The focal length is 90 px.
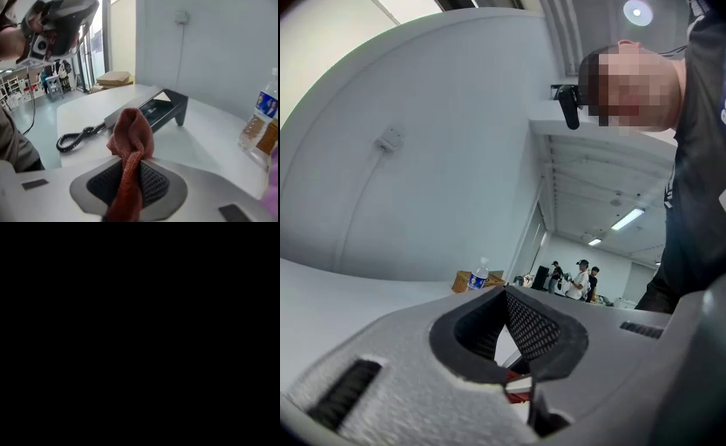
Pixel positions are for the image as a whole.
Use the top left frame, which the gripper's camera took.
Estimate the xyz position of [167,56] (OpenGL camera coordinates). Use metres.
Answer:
(0.204, 0.384, -0.560)

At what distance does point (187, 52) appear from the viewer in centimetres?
47.3

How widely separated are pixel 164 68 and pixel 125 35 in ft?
3.06

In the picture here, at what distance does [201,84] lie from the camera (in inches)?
19.59

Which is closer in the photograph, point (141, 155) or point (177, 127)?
point (141, 155)

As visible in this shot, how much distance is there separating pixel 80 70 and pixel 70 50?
2989 millimetres

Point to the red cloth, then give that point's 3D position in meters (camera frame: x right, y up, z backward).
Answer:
[129, 133], at (-0.011, -0.027, -0.100)

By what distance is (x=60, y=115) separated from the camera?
288mm

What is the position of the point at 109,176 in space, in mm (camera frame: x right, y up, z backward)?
(-27, -64, -71)

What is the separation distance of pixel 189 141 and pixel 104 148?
8.42 inches

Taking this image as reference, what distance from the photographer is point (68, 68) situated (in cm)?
245.2

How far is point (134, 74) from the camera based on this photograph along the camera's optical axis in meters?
1.21

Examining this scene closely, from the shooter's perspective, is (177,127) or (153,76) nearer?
(177,127)

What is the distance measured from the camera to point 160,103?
0.20 meters

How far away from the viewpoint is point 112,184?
2.96 inches

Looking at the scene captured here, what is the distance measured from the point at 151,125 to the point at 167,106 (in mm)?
57

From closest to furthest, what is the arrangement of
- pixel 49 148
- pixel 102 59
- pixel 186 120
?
pixel 186 120
pixel 49 148
pixel 102 59

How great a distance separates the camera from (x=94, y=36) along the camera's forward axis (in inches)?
54.01
